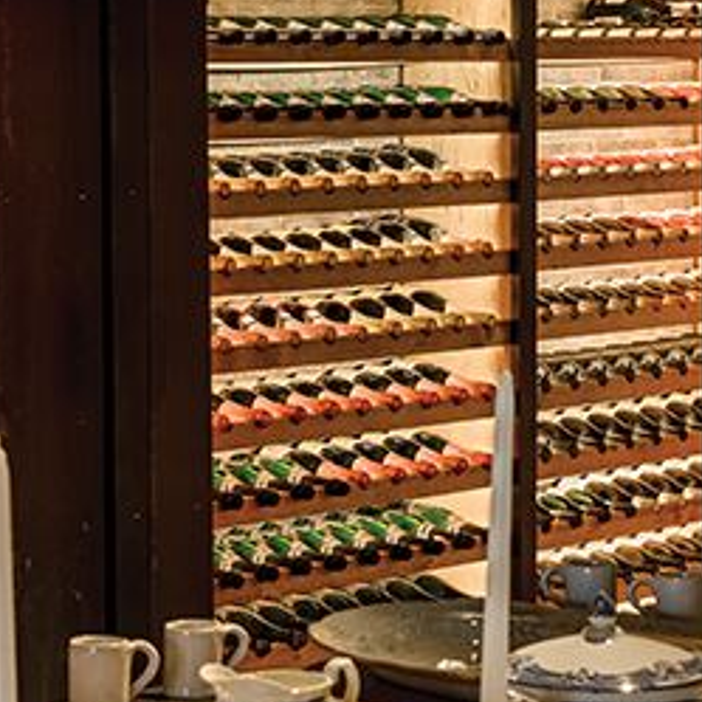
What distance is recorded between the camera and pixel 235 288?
549 centimetres

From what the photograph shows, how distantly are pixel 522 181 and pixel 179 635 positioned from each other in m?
3.76

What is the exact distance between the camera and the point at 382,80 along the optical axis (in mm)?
6632

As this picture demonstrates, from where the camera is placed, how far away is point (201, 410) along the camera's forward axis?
4837 mm

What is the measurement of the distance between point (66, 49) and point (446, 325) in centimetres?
171

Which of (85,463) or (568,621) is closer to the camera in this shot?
(568,621)

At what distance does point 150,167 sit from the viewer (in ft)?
15.5

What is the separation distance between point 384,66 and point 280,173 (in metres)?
0.98

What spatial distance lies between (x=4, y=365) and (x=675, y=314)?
266 centimetres

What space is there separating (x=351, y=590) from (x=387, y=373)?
0.60 metres

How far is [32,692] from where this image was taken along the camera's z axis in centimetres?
453

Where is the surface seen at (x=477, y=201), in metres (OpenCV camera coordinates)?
(0.33, -0.39, 6.12)

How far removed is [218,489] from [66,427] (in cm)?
97

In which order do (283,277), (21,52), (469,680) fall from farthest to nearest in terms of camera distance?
(283,277) → (21,52) → (469,680)

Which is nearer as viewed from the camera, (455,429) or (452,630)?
(452,630)

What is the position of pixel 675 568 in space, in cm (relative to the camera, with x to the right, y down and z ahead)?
(95, 64, 688)

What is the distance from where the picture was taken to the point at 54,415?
15.3 ft

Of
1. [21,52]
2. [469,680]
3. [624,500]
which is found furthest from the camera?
[624,500]

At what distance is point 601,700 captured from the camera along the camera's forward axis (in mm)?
2150

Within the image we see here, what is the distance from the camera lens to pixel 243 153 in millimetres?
6090

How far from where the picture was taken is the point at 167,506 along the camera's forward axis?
478 cm

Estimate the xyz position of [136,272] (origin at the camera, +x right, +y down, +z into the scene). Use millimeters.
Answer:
(-436, -161, 4737)
